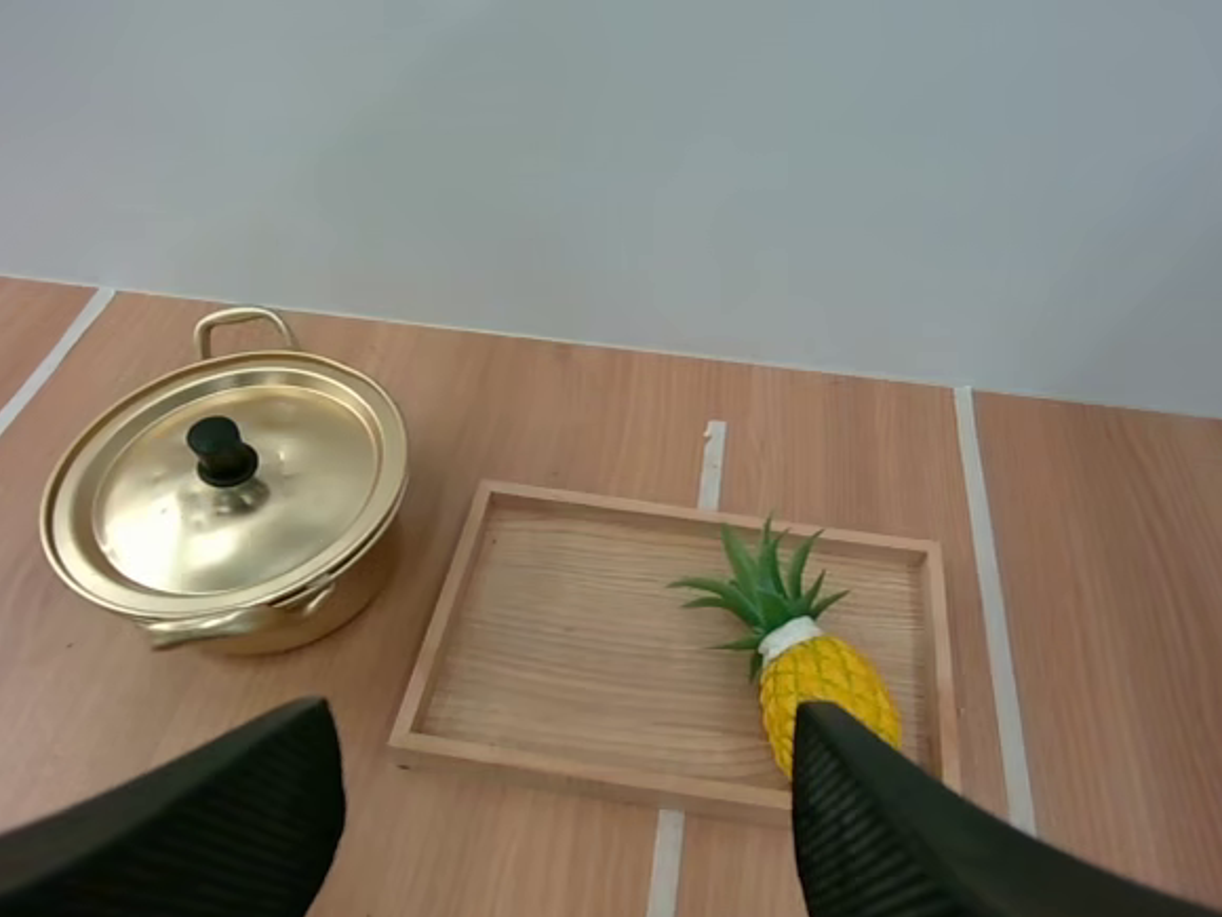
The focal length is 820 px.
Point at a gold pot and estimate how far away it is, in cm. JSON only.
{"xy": [220, 511], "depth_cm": 38.1}
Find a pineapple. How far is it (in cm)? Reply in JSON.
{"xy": [801, 665], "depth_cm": 35.8}
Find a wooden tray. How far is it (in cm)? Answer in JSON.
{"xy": [565, 673], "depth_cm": 41.0}
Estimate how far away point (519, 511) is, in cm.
46.7
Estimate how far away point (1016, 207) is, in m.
0.446
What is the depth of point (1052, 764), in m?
0.398
